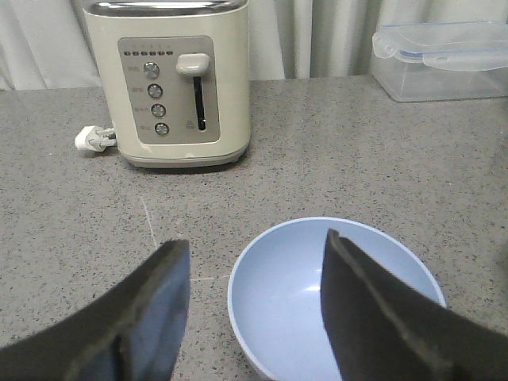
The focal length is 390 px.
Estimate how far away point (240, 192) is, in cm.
41.1
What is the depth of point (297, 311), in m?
0.29
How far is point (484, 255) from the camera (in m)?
0.34
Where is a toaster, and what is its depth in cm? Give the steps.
Position in the image: (171, 59)
Edge pixels: (103, 85), (248, 81)
Size in pixels = sqrt((248 - 103)^2 + (85 - 81)^2) = 145 px
Actual size: about 13.9 cm
Distance from the camera = focal length * actual size / size in pixels = 390 * 13.9 / 145 = 37.4 cm
